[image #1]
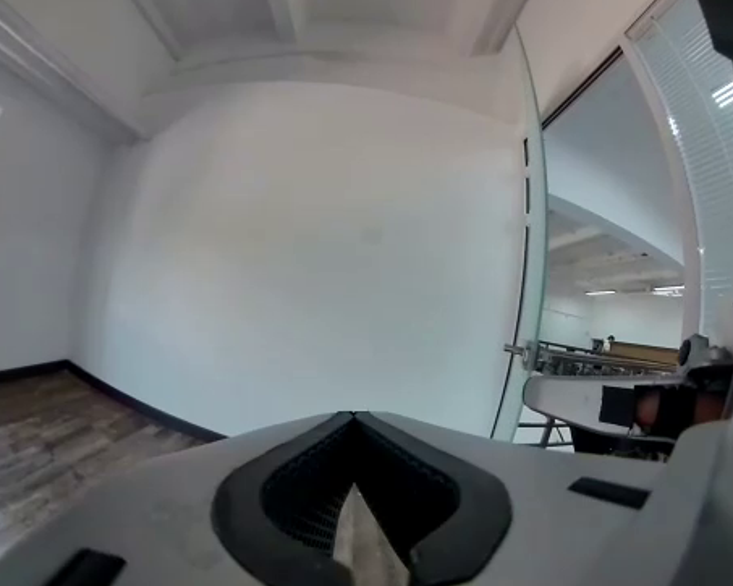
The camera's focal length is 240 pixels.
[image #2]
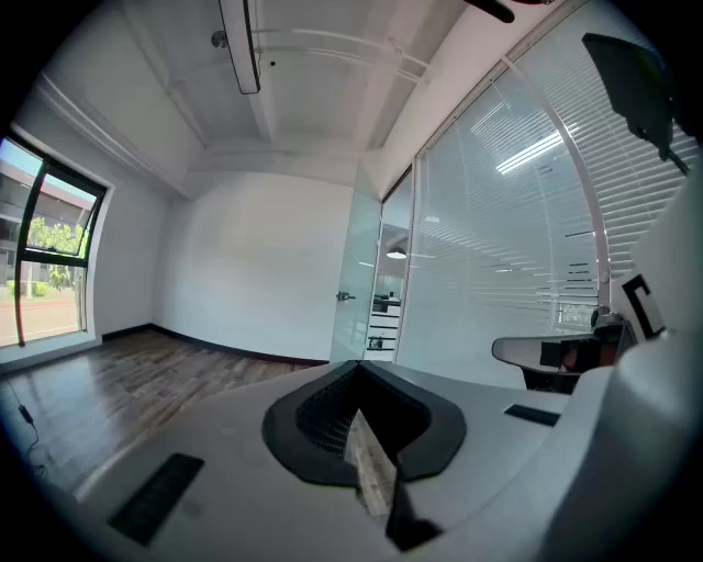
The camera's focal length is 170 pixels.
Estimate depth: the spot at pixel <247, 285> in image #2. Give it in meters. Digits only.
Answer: 1.8
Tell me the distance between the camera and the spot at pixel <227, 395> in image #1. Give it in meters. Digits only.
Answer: 1.3
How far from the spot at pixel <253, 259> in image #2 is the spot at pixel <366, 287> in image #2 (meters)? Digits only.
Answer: 1.4
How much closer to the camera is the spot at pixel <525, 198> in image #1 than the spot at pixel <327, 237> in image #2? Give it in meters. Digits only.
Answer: 0.7
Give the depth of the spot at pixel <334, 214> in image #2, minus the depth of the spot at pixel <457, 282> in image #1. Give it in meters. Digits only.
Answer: 0.7
